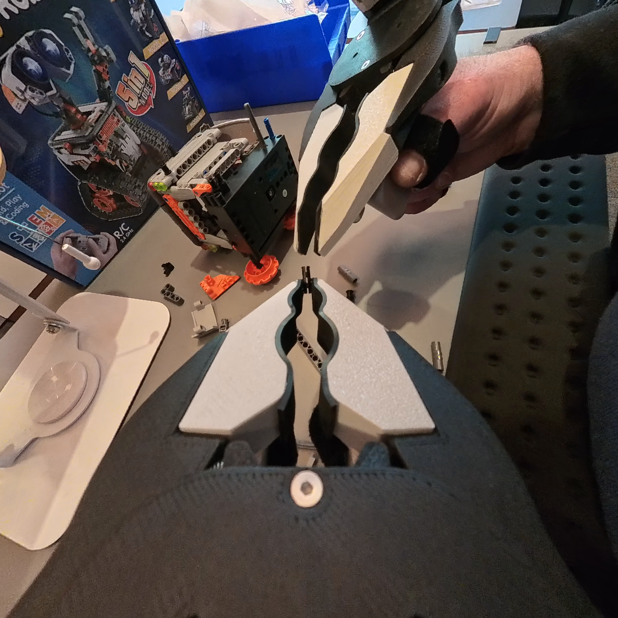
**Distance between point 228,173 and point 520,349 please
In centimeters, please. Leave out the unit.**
29.3

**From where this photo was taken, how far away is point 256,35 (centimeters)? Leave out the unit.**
36.8

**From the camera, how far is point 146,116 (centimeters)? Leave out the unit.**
33.4

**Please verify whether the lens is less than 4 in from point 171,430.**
yes

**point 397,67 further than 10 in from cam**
no

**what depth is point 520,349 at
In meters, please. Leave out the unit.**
0.191

